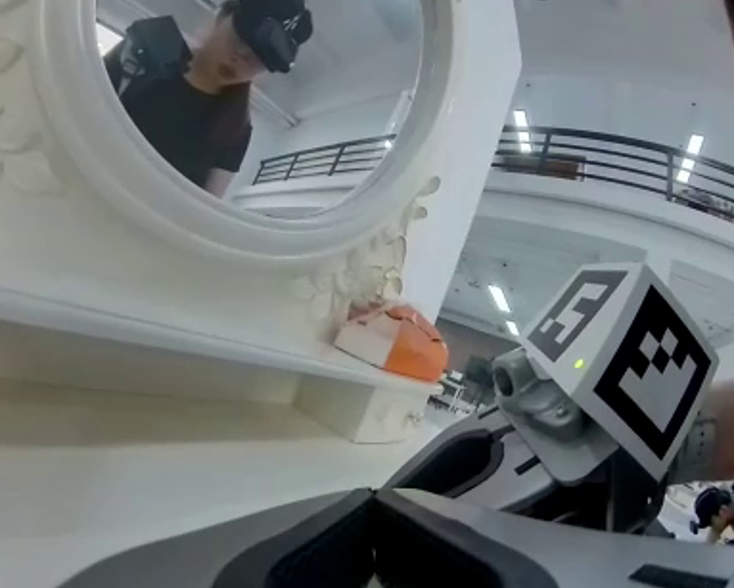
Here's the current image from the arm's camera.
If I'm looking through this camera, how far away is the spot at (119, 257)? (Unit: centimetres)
Looks like 18.9 cm.

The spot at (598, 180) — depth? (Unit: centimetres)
235.8 cm from the camera.

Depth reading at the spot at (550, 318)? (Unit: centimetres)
It's 13.9 cm away.

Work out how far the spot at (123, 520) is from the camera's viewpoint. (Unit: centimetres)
8.7 cm, roughly.

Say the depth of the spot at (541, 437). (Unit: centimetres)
Depth: 11.0 cm.

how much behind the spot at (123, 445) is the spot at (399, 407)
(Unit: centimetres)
20.2 cm behind.

